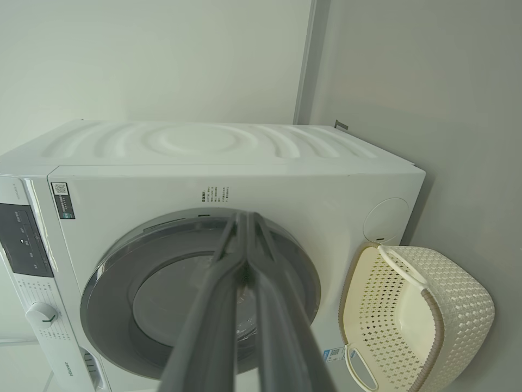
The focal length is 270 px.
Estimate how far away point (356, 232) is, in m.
0.520
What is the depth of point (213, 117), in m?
0.944
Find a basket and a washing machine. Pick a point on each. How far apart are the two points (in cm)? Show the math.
Basket: at (417, 305), depth ≈ 52.8 cm
Washing machine: at (110, 199), depth ≈ 42.1 cm
Offset in the image plane ≈ 60.3 cm
Depth offset = 52.8 - 42.1 = 10.7 cm
Distance = sqrt(offset in the image plane^2 + depth offset^2) = sqrt(60.3^2 + 10.7^2) = 61.2 cm
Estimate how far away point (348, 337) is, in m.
0.594
